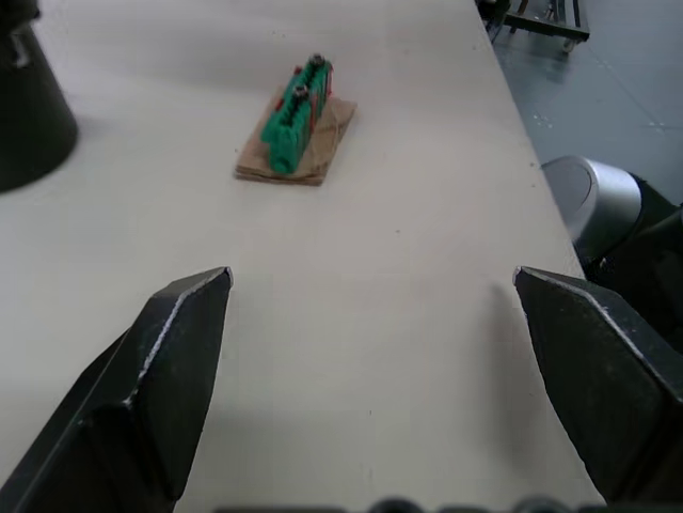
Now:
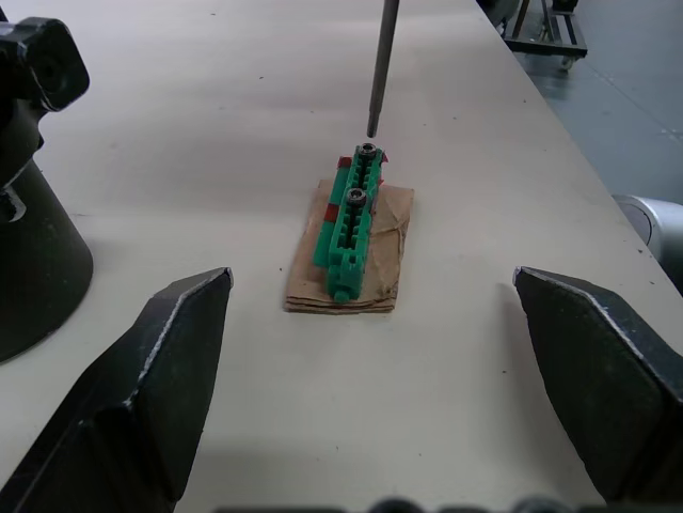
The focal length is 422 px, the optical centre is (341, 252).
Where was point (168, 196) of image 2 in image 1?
[147, 87]
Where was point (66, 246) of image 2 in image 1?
[58, 106]
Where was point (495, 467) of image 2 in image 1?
[375, 288]
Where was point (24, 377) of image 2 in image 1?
[20, 201]
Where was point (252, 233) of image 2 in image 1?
[216, 122]
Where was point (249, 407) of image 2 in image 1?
[195, 235]
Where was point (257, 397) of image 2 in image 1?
[203, 229]
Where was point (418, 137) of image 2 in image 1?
[373, 64]
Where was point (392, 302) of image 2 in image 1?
[321, 178]
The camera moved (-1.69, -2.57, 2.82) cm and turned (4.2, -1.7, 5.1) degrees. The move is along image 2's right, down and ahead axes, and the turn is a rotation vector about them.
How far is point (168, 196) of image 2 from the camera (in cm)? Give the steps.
In image 1: (147, 87)
Lens distortion: small
Without the rotation = (147, 87) rotated by (-4.2, 1.7, -5.1) degrees = (154, 140)
Disparity in y = 140 - 196 = -56 px
Pixels from centre = 140 - 252 = -112 px
Depth = (focal length * move down - pixels from centre * move ahead) / disparity = (422 * (-2.57) - (-112) * 2.82) / (-56) = (-1084.54 - (-315.84)) / (-56) = -768.7 / (-56) = 13.7 cm
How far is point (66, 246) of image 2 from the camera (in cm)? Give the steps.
In image 1: (58, 106)
Lens distortion: small
Without the rotation = (58, 106) rotated by (-4.2, 1.7, -5.1) degrees = (71, 166)
Disparity in y = 166 - 246 = -80 px
Pixels from centre = 166 - 252 = -86 px
Depth = (focal length * move down - pixels from centre * move ahead) / disparity = (422 * (-2.57) - (-86) * 2.82) / (-80) = (-1084.54 - (-242.52)) / (-80) = -842.02 / (-80) = 10.5 cm
